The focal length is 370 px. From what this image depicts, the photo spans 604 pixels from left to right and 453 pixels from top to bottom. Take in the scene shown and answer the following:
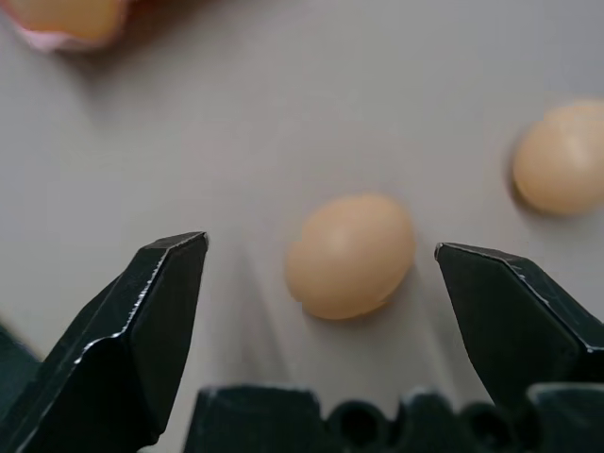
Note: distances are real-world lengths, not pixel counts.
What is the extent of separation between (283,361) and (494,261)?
0.271 feet

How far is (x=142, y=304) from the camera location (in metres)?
0.061

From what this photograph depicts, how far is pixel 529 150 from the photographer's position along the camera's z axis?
0.139 metres

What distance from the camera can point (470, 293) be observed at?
0.281 ft

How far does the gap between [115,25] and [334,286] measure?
0.446 feet

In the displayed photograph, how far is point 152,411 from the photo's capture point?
62 millimetres

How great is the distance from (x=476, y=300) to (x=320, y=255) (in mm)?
54

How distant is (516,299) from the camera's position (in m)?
0.069

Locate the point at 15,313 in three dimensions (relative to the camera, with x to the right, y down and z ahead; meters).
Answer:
(-0.102, 0.032, 0.134)

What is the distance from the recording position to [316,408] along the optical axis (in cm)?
5.6

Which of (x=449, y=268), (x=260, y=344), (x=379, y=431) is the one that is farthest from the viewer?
(x=260, y=344)

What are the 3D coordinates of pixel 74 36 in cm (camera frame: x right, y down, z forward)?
(-8.7, -7.4, 14.4)

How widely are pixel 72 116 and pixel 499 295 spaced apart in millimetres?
171

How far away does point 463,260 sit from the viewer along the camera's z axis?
0.089 meters

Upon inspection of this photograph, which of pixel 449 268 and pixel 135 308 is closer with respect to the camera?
pixel 135 308

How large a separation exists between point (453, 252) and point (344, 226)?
0.039 metres

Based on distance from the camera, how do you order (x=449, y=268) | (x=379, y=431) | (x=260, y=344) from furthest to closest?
1. (x=260, y=344)
2. (x=449, y=268)
3. (x=379, y=431)

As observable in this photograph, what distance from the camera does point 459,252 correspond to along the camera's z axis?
0.300 ft

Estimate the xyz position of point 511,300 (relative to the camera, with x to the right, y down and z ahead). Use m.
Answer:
(0.041, 0.014, 0.070)

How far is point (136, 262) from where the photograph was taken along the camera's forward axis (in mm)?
70

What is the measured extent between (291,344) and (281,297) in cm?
1.7

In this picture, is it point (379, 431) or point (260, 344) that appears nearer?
point (379, 431)

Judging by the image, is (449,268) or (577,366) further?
(449,268)
